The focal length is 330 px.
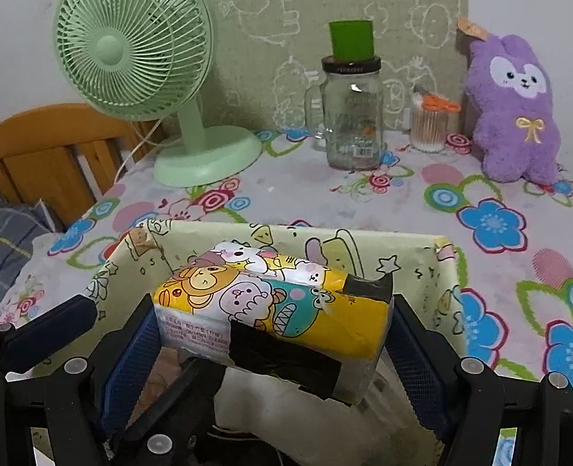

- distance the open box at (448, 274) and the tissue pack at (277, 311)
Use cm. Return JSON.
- {"answer_cm": 9.7}
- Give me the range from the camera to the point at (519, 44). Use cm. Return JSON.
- {"answer_cm": 32.8}
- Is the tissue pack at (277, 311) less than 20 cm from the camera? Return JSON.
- {"answer": true}
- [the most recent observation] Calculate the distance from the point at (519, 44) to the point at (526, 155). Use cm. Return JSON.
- {"answer_cm": 17.8}
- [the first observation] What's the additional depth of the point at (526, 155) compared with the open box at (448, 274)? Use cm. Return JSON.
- {"answer_cm": 17.7}
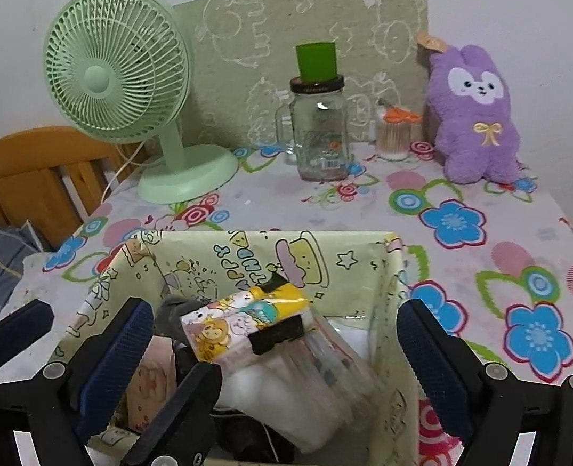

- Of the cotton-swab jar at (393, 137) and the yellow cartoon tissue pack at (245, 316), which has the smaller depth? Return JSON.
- {"answer": "yellow cartoon tissue pack"}
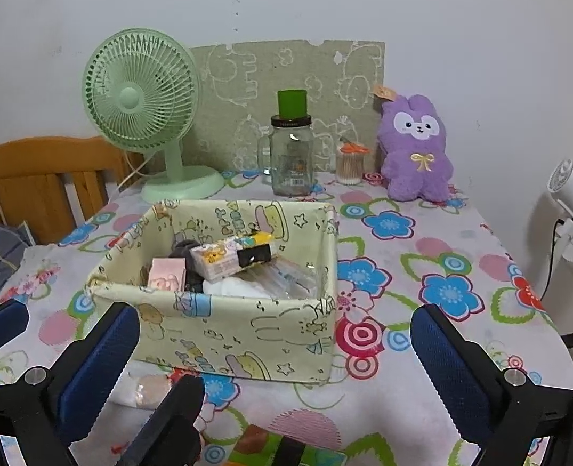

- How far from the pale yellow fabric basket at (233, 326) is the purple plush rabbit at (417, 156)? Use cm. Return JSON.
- {"answer_cm": 46.0}
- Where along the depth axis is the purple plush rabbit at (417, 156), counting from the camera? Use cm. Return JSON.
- {"answer_cm": 53.8}
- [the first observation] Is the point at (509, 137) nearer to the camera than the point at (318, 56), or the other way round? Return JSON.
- {"answer": "point at (509, 137)"}
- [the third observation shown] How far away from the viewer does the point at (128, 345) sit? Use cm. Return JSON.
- {"answer_cm": 9.3}
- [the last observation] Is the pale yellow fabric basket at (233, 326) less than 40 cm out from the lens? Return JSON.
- {"answer": true}
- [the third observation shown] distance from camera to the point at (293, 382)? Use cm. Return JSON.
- {"answer_cm": 25.5}
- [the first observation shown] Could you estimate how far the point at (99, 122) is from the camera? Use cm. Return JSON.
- {"answer_cm": 57.9}
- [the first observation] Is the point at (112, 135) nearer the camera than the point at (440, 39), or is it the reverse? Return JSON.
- {"answer": "point at (440, 39)"}
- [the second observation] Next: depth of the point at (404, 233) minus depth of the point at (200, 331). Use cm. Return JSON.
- {"answer_cm": 16.7}
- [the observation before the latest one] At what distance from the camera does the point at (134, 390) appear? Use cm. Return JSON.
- {"answer_cm": 18.4}
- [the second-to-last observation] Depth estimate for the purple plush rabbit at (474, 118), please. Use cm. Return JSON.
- {"answer_cm": 37.4}
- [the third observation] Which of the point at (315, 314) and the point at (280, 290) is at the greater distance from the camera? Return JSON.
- {"answer": "point at (280, 290)"}
